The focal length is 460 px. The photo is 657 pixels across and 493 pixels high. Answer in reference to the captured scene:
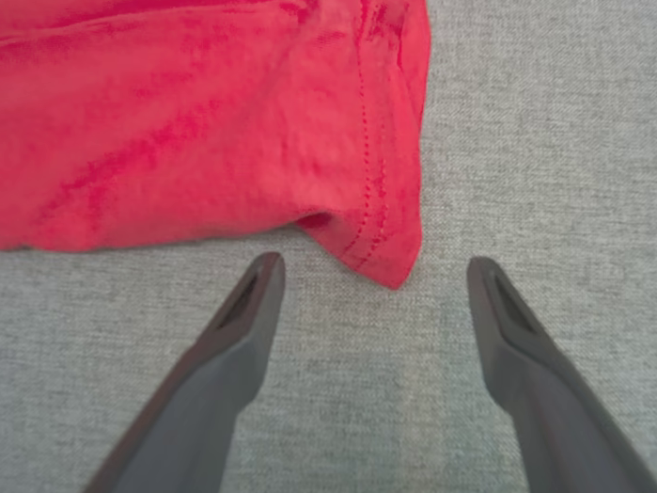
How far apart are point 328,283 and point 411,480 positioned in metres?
0.05

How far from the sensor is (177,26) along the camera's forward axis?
13.6 cm

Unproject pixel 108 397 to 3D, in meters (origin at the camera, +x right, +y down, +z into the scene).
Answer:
(-0.059, 0.040, 0.128)

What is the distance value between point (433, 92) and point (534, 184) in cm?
4.0

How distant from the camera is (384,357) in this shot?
12.3cm

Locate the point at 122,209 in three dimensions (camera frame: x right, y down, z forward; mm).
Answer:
(-55, -10, 126)

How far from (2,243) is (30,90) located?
0.148 feet

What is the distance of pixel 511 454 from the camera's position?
0.385ft

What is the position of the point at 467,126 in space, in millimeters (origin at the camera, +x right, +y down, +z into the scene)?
(41, -35, 132)

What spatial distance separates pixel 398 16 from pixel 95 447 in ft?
0.46

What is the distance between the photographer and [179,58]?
134 mm

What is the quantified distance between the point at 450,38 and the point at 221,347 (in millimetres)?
114

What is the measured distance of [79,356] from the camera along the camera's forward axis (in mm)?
131

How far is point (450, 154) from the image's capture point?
0.13 meters

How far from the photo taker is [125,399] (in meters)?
0.13

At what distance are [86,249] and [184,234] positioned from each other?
0.03m

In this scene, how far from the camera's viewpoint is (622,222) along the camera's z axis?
4.84 inches

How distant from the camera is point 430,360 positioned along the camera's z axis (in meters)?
0.12
